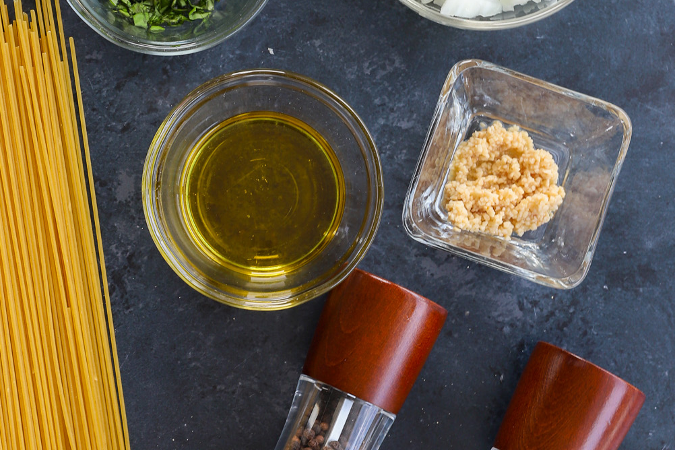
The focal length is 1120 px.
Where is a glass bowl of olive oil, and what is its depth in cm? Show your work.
Pixel: (263, 188)
Edge pixels: (152, 147), (373, 232)
Apparent size = √((373 - 152)² + (232 - 147)²) = 237 px
True size ≈ 9.1 cm
Distance from the camera = focal length × true size / apparent size = 1120 × 9.1 / 237 = 43.0 cm
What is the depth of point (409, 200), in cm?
41.6
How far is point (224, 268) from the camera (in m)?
0.43
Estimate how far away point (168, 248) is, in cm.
42.1
